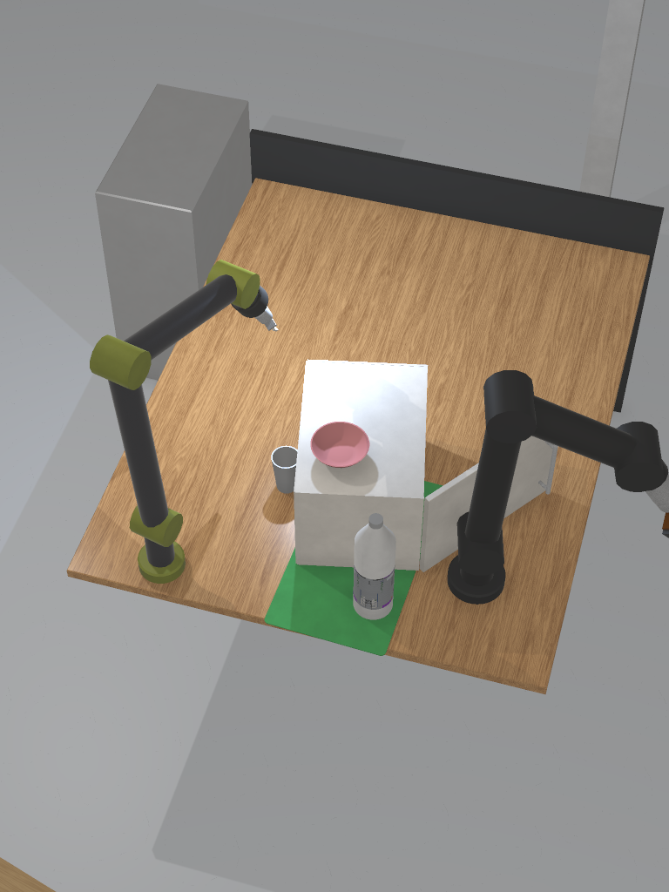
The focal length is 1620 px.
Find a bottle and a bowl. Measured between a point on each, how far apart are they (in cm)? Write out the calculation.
Bottle: pixel (374, 569), depth ≈ 342.6 cm
Bowl: pixel (340, 444), depth ≈ 354.3 cm
Difference in the image plane ≈ 27.2 cm
Depth difference = 354.3 - 342.6 = 11.7 cm
Distance = √(difference in the image plane² + depth difference²) = √(27.2² + 11.7²) = 29.6 cm
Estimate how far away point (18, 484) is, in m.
4.623
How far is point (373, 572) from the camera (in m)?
3.436
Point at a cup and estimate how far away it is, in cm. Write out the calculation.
Pixel: (285, 468)
Edges: (280, 492), (285, 446)
Apparent size = √((285 - 280)² + (492 - 446)²) = 46 px
Real size ≈ 11.1 cm
Depth = focal length · real size / apparent size = 1620 · 11.1 / 46 = 390.9 cm
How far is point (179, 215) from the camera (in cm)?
431.4
